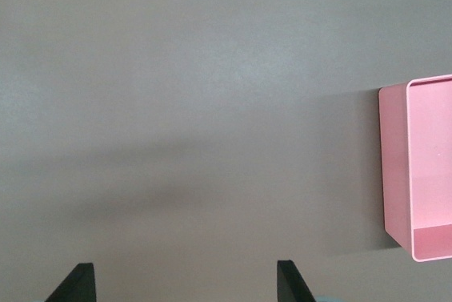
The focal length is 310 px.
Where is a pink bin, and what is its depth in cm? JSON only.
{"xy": [420, 110], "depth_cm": 60.5}
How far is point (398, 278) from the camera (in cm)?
66.8
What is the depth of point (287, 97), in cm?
60.7
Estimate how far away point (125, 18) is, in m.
0.581
